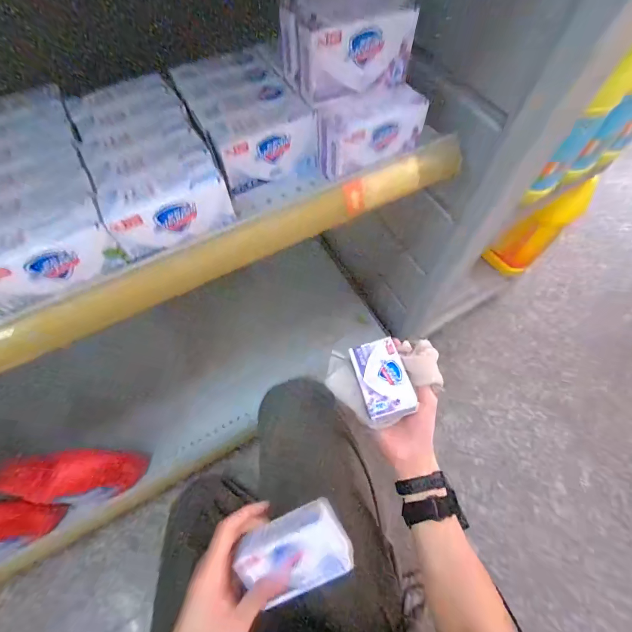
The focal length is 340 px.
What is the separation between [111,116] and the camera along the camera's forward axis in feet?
1.040

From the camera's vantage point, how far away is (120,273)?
11.60 inches

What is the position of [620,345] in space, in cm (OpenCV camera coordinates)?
(90.6, 8.8, 101.1)

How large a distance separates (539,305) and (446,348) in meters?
0.339

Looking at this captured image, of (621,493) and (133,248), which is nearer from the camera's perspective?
(133,248)

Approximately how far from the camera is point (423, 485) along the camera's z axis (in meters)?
0.433

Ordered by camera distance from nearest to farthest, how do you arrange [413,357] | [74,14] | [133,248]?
[133,248] → [74,14] → [413,357]

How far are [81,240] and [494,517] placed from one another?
3.057ft

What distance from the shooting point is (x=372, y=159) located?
0.335m

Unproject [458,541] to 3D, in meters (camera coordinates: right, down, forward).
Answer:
(0.165, 0.260, 0.391)

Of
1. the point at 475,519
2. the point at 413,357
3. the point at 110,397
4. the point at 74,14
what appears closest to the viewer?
the point at 74,14

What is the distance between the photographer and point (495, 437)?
84.1cm

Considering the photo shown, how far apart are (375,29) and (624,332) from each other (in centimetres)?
116.1

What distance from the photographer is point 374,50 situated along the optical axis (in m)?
0.291

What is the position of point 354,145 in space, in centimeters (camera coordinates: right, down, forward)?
(3.5, -15.7, 31.2)

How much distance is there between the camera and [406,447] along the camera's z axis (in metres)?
0.442

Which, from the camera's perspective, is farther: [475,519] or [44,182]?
[475,519]

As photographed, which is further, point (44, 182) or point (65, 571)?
point (65, 571)

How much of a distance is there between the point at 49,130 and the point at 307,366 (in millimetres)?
675

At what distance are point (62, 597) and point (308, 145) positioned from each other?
0.964 meters

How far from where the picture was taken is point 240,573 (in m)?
0.326

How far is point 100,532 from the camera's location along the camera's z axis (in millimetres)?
718

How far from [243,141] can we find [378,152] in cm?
13.0
